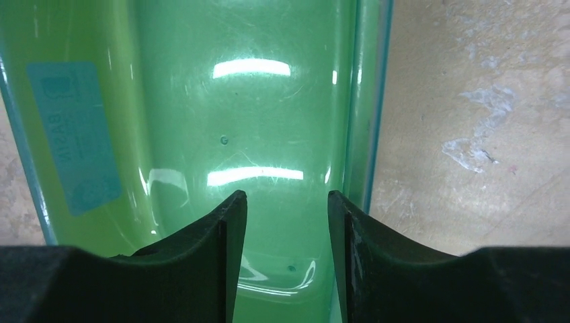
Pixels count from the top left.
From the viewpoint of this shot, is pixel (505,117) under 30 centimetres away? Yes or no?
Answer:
Yes
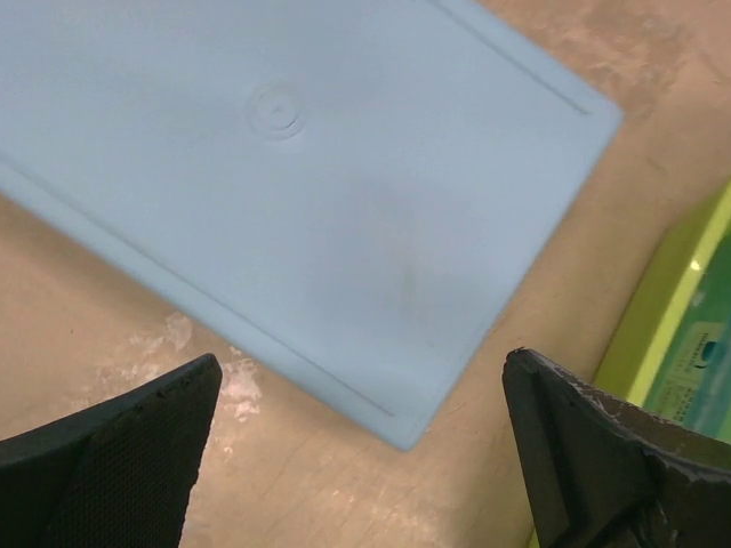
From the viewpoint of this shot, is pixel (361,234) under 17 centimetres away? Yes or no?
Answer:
No
